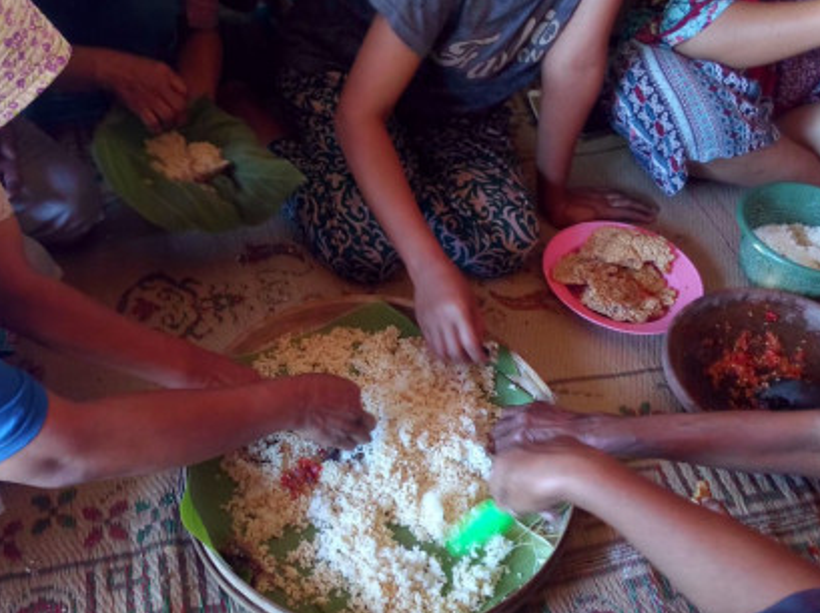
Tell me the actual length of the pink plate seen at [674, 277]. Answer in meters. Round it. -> 0.2 m
